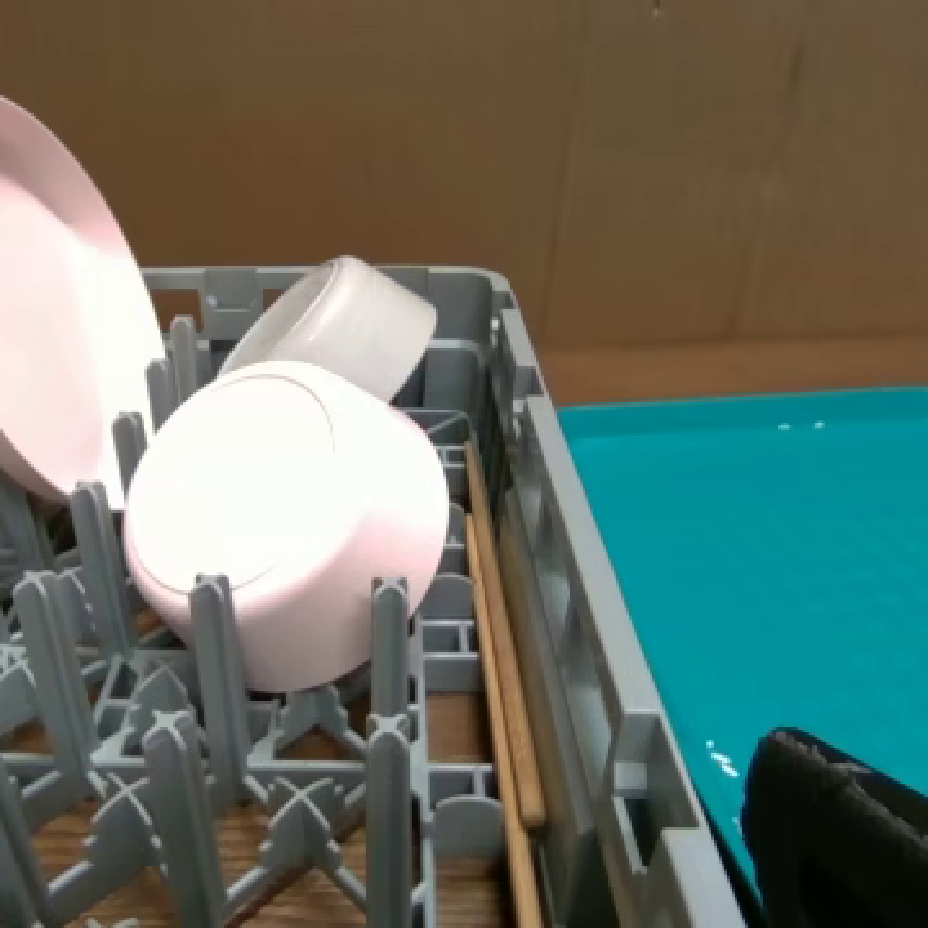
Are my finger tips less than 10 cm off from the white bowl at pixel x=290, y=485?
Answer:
nope
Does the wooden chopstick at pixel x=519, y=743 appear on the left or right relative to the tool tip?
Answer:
right
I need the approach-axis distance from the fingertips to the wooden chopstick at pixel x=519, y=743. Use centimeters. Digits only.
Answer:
12.9
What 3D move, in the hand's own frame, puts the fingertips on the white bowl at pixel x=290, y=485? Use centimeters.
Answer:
left by 1.8, down by 5.1, forward by 16.6
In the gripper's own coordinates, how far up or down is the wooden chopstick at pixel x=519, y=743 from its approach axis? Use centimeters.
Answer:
down by 12.4
